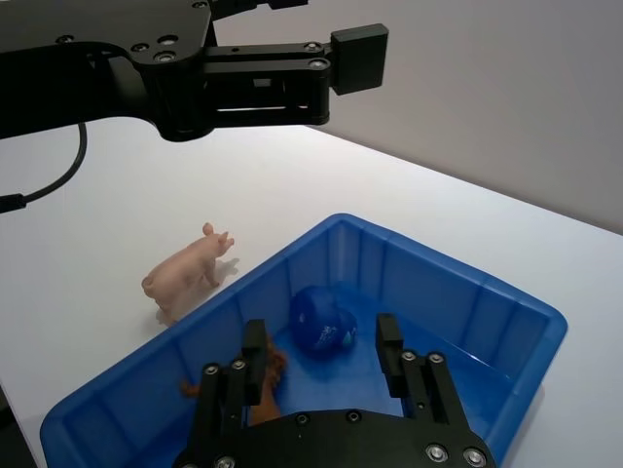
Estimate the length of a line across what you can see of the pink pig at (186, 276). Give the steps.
Actual span ≈ 8.5 cm
Endpoints: (156, 303), (229, 239)
Span in pixels = √((229 - 156)² + (303 - 239)²) = 97 px
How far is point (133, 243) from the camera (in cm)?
41.6
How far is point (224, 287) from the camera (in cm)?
35.9
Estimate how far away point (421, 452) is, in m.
0.10
